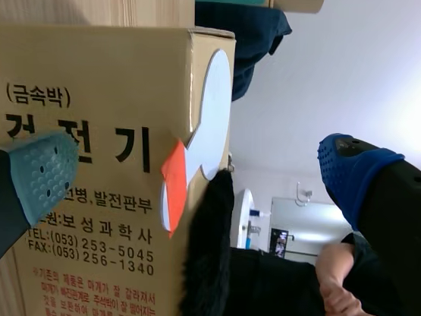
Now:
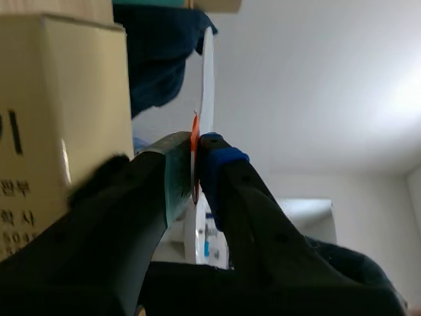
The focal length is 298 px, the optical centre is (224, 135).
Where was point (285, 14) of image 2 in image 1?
[359, 14]
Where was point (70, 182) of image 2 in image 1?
[191, 205]
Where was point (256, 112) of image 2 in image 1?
[314, 114]
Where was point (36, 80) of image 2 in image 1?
[174, 98]
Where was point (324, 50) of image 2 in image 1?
[398, 54]
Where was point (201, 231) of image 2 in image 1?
[244, 227]
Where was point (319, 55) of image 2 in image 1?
[392, 59]
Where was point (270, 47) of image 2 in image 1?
[337, 48]
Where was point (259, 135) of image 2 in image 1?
[314, 138]
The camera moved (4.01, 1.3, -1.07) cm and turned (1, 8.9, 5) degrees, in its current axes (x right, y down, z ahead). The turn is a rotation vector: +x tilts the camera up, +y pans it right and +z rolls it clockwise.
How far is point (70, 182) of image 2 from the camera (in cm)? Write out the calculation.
In image 1: (191, 205)
Lens distortion: small
Corrected for the turn = (191, 205) rotated by (-1, -8.9, -5) degrees = (150, 217)
Parallax in x = 150 - 70 = 80 px
Pixels from centre = 150 - 224 = -74 px
Depth = (focal length × move right - pixels from centre × move ahead) / parallax = (298 × 4.01 - (-74) × (-1.07)) / 80 = (1194.98 - 79.18) / 80 = 1115.8 / 80 = 13.9 cm
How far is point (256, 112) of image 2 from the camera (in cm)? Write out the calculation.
In image 1: (314, 114)
Lens distortion: small
Corrected for the turn = (314, 114) rotated by (-1, -8.9, -5) degrees = (264, 114)
Parallax in x = 264 - 256 = 8 px, too small to triangulate
Depth by eye ≈ 168.3 cm
